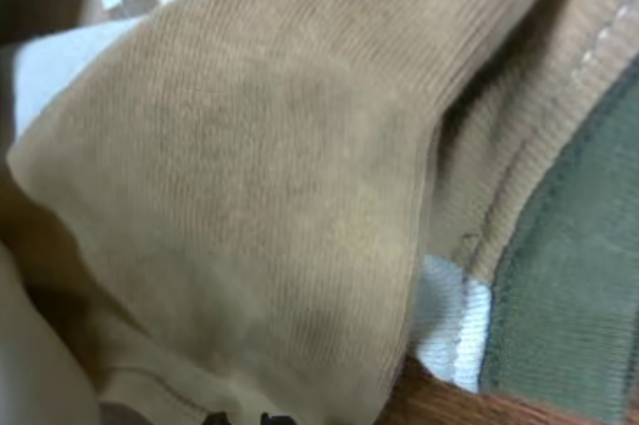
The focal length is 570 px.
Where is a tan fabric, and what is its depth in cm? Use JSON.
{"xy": [223, 160], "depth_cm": 7.9}
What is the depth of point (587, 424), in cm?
8.4
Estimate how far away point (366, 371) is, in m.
0.088
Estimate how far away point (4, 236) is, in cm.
11.2
